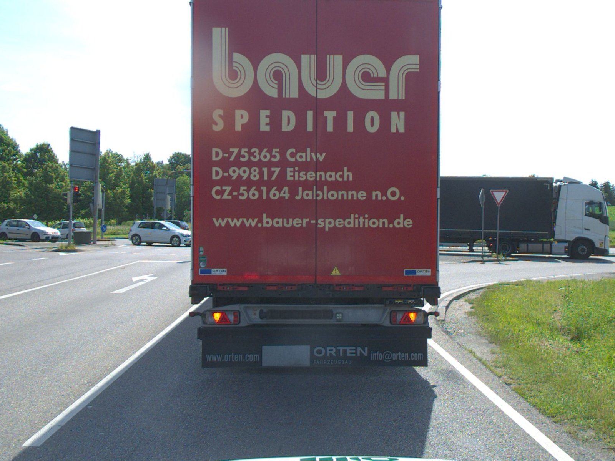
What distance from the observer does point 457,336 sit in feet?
30.0

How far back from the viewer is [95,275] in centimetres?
1798

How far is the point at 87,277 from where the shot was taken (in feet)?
56.0

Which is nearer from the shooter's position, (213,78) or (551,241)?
(213,78)

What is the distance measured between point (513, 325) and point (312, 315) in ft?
14.5

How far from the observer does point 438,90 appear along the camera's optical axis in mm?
6266

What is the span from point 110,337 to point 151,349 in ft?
3.16

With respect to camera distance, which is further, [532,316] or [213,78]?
[532,316]

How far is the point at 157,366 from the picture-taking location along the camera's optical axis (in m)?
6.28

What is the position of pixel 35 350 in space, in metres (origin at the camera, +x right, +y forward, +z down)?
(-3.28, 7.53, 1.38)

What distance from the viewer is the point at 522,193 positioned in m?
28.7

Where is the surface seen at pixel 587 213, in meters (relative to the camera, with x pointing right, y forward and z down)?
(14.66, 32.32, -0.87)

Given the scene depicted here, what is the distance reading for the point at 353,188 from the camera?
6.34 m

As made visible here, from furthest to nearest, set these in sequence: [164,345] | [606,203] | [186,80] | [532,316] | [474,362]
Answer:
[606,203] → [532,316] → [164,345] → [474,362] → [186,80]

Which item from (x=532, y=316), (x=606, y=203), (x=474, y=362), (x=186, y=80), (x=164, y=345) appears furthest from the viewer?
(x=606, y=203)

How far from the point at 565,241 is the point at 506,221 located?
476 centimetres

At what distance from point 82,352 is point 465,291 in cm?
949

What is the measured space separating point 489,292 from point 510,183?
60.4 ft

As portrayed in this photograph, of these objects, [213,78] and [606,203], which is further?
[606,203]

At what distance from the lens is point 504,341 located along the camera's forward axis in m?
8.67

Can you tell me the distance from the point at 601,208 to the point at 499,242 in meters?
5.25

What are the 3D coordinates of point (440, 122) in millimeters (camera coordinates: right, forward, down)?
(1404, 6521, -1087)

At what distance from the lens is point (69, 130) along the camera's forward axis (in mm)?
34366
